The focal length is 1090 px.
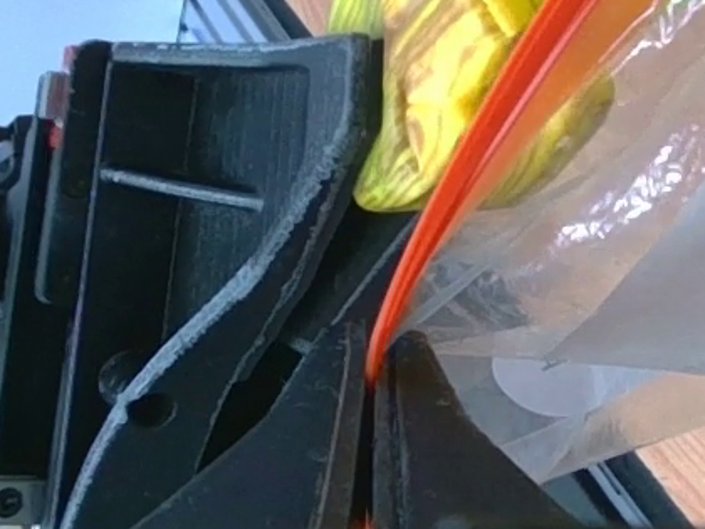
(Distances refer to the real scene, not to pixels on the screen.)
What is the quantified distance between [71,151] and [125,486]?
6.3 cm

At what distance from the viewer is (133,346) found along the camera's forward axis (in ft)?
0.682

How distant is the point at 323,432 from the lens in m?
0.103

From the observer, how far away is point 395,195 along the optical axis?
0.148 metres

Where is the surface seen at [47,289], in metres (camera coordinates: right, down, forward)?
(-0.059, 0.005, 0.212)

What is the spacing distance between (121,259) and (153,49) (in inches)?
1.58

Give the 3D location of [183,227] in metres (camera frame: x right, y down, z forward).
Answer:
(-0.032, -0.007, 0.205)

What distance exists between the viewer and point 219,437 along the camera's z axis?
7.87 inches

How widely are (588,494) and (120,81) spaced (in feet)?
1.208

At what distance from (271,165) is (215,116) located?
2.8 centimetres

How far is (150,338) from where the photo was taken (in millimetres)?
209

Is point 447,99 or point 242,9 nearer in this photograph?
point 447,99

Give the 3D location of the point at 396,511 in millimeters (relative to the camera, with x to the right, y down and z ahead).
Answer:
(4, 19, 86)

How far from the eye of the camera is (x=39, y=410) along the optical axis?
0.732ft

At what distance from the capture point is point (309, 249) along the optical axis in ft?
0.528

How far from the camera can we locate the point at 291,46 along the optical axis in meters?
0.162

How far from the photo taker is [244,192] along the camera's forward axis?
180 mm

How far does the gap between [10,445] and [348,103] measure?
117mm

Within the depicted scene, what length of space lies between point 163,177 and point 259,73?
0.034 m
